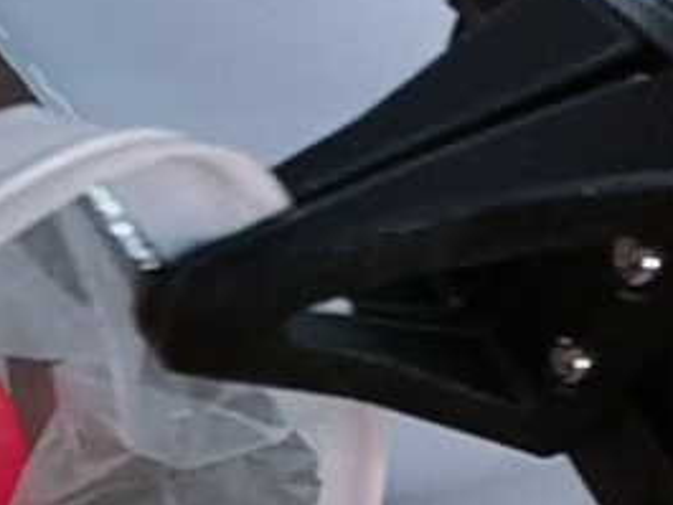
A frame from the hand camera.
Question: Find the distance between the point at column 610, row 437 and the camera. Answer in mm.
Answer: roughly 138 millimetres

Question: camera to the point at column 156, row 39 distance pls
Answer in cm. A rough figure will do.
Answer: roughly 58 centimetres

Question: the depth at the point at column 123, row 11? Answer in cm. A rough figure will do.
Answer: roughly 58 centimetres

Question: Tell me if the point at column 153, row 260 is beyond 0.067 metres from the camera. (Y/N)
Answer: Y

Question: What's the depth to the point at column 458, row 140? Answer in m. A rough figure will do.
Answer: roughly 0.11 metres

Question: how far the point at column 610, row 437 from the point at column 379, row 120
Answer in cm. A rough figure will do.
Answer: roughly 7 centimetres

